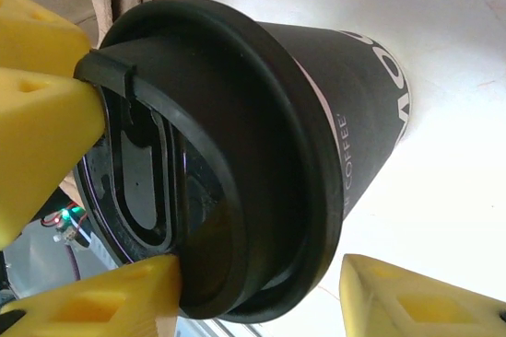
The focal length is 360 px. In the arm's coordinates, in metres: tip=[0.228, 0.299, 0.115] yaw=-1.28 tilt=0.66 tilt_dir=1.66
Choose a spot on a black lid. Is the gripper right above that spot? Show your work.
Black lid: at (200, 87)
Going straight down, the gripper lands at: (262, 272)
Offset right in the image ≈ -0.006 m
Offset up in the image ≈ 0.049 m
Image right, in the arm's axes = (cos(yaw), sin(yaw)) = (cos(-1.28), sin(-1.28)) = (0.287, -0.958)
Image up, in the arm's axes = (-sin(yaw), cos(yaw)) = (0.958, 0.287)
Move = offset right × image right + offset up × image up = -0.006 × (0.287, -0.958) + 0.049 × (0.958, 0.287) = (0.045, 0.020) m
New position = tip + move = (0.228, 0.299) + (0.045, 0.020) = (0.273, 0.319) m
Distance to move = √(0.045² + 0.020²) = 0.049 m
Lined up (within 0.02 m)? 0.049 ≥ 0.02, so no
